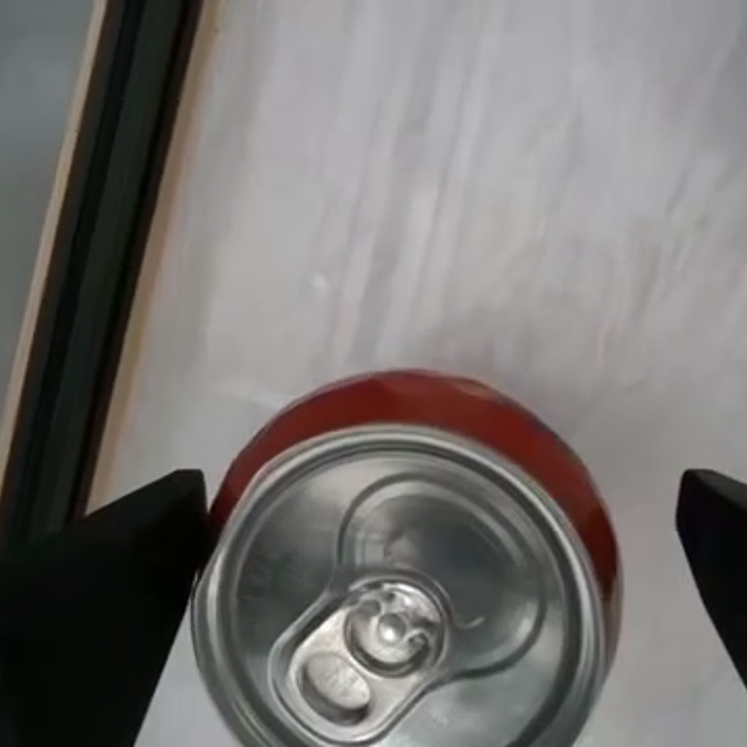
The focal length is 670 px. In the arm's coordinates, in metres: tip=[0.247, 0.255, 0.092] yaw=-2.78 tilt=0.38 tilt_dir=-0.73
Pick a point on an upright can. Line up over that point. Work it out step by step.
Upright can: at (407, 582)
Spot straight below the gripper: (435, 496)
Offset right in the picture ≈ -0.003 m
Offset up in the picture ≈ -0.011 m
Picture right, in the arm's axes = (cos(yaw), sin(yaw)) = (cos(-2.78), sin(-2.78)) = (-0.935, -0.354)
Picture up, in the arm's axes = (-sin(yaw), cos(yaw)) = (0.354, -0.935)
Move = offset right × picture right + offset up × picture up = -0.003 × (-0.935, -0.354) + (-0.011) × (0.354, -0.935) = (-0.001, 0.011) m
New position = tip + move = (0.247, 0.255) + (-0.001, 0.011) = (0.246, 0.266) m
Distance to move = √((-0.001)² + 0.011²) = 0.011 m
Already lined up (within 0.02 m)? 0.011 < 0.02, so yes
